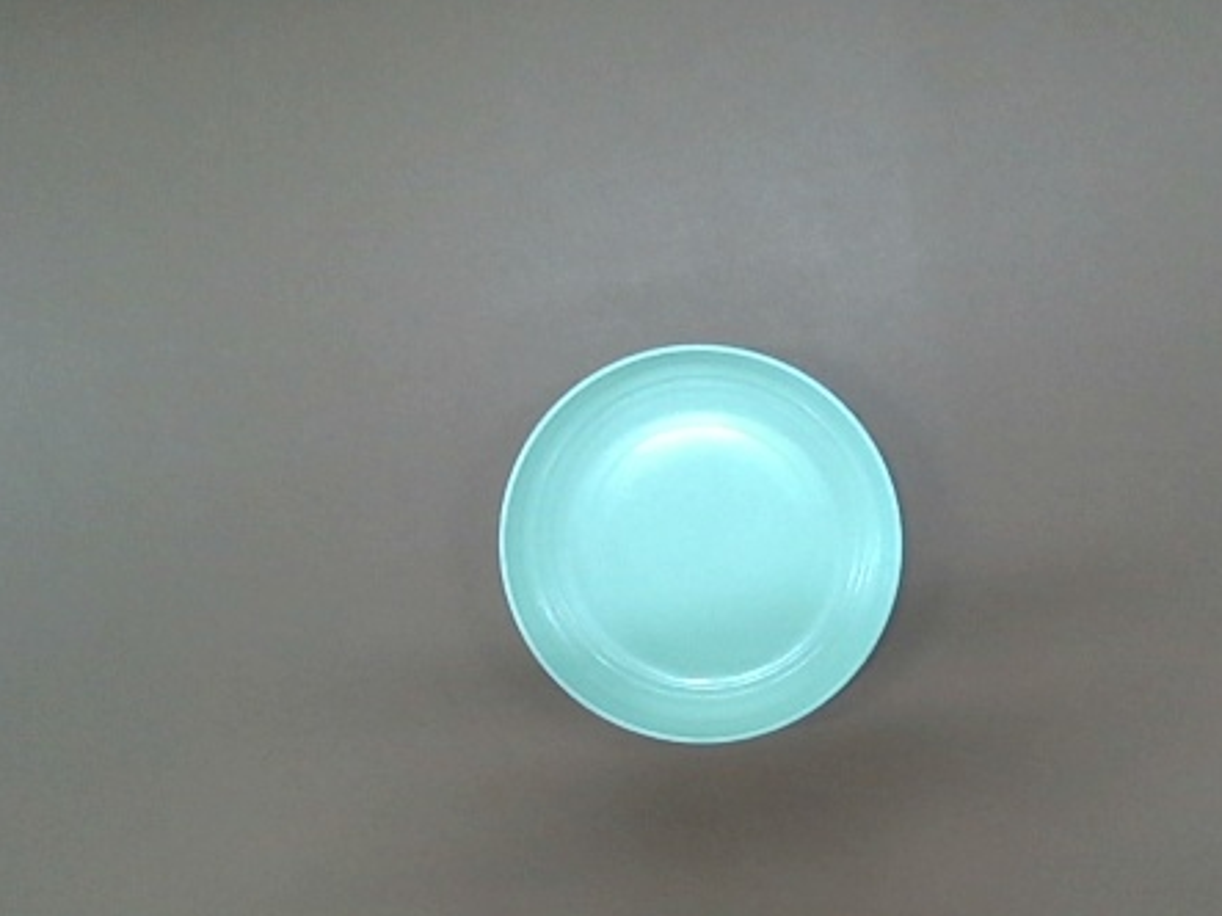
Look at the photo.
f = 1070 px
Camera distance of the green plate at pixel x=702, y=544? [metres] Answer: 0.544 m.
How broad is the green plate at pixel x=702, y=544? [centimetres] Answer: 19.9 cm.
